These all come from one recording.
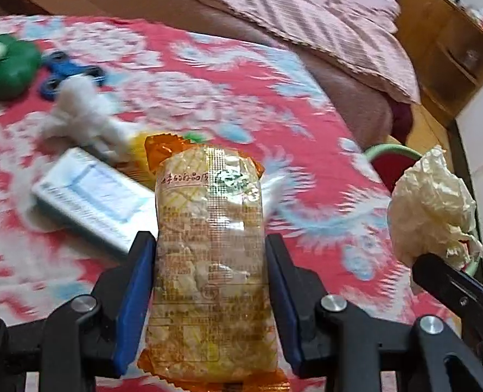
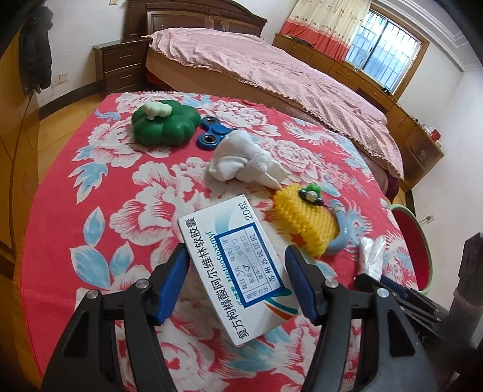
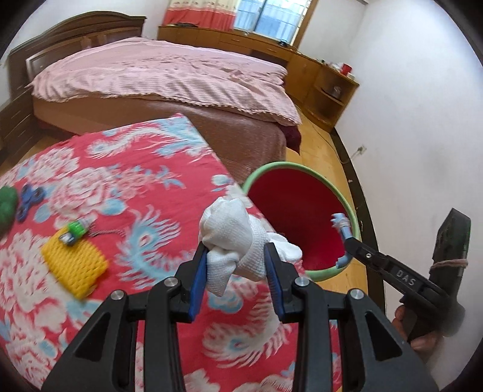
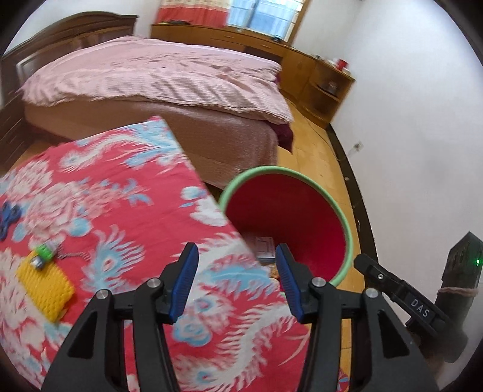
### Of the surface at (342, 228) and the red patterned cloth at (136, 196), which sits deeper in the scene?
The surface at (342, 228)

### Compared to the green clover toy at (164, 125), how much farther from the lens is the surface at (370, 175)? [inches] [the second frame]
About 5.4 inches

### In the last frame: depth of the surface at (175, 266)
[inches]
About 3.6 inches

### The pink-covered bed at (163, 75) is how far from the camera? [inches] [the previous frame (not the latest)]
About 25.7 inches

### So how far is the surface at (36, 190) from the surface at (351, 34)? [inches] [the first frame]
About 33.5 inches

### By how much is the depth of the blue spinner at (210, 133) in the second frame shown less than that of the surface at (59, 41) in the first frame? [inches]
2.9 inches

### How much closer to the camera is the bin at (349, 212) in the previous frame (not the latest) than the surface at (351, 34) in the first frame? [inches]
17.6 inches

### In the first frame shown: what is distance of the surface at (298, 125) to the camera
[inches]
About 15.1 inches

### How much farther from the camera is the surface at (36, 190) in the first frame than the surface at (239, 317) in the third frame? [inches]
1.1 inches

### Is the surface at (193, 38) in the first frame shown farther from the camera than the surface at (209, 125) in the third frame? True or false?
False

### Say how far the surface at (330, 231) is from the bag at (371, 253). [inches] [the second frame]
About 2.4 inches

